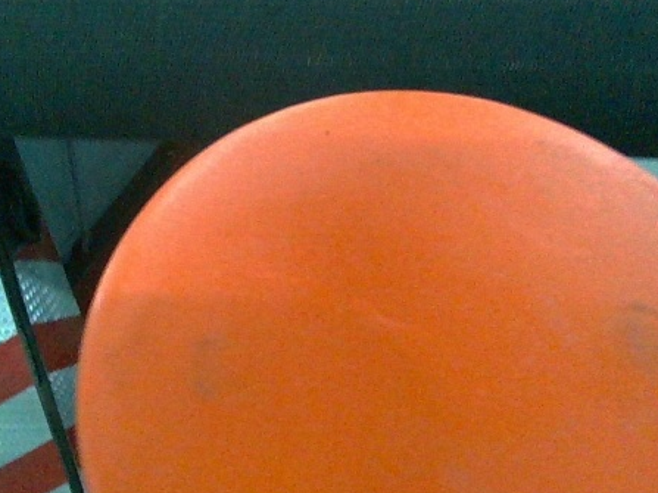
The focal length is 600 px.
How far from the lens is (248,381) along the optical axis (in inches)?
2.18

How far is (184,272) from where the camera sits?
59 mm

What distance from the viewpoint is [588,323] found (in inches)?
2.31

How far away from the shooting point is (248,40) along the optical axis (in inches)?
6.72

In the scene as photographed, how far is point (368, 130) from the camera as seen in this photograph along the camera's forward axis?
68 mm

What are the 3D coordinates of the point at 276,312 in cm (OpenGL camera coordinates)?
(-0.5, -0.7, -5.8)

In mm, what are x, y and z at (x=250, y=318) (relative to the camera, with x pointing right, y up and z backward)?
(-8, -7, -58)

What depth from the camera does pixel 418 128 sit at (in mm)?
69

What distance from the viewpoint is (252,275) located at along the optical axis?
0.194ft

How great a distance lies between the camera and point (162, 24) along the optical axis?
0.171 metres

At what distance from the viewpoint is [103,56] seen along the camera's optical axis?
174 millimetres

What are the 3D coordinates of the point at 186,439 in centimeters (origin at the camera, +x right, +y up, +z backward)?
(-1.3, -1.8, -5.3)
